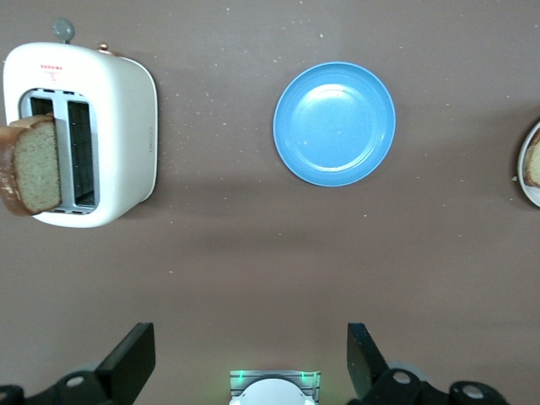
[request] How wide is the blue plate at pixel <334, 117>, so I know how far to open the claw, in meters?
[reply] 0.198 m
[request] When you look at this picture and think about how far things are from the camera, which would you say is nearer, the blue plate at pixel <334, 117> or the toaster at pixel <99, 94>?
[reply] the toaster
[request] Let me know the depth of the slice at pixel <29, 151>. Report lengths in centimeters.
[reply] 34.3 cm
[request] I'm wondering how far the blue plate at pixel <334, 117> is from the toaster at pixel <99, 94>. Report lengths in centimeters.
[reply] 34.4 cm
